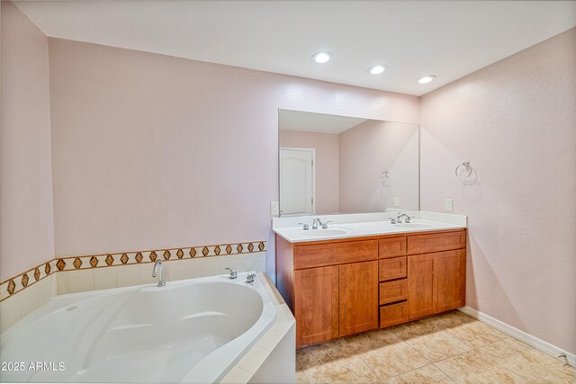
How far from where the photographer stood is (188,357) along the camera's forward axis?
1556 millimetres

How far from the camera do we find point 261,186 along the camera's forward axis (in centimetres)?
210

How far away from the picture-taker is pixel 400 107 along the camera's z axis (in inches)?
103

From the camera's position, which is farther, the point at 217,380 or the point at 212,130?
the point at 212,130

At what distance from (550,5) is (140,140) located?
2765 mm

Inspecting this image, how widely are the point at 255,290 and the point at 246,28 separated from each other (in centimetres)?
180

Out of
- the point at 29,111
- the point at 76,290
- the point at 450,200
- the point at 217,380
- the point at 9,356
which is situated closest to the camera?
the point at 217,380

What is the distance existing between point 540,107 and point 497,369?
6.11 ft

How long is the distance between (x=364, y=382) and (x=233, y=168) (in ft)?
5.86

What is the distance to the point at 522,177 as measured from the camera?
5.90ft

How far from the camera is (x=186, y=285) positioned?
177 cm

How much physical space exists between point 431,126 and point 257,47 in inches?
78.6

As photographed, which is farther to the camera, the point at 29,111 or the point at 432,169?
the point at 432,169

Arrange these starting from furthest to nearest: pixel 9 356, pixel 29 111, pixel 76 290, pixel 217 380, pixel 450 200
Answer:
pixel 450 200, pixel 76 290, pixel 29 111, pixel 9 356, pixel 217 380

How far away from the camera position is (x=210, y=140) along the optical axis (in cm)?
194

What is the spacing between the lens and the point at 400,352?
1728 mm

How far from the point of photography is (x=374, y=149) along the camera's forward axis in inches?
100

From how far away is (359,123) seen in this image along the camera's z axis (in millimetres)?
2449

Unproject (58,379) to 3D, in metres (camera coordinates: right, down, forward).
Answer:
(-1.27, 1.05, 1.29)

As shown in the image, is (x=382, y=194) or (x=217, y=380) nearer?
(x=217, y=380)

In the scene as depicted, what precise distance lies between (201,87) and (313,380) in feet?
7.50

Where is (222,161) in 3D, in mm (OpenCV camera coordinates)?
(-555, -260, 1977)

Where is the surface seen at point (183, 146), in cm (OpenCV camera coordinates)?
(-84, -37, 187)
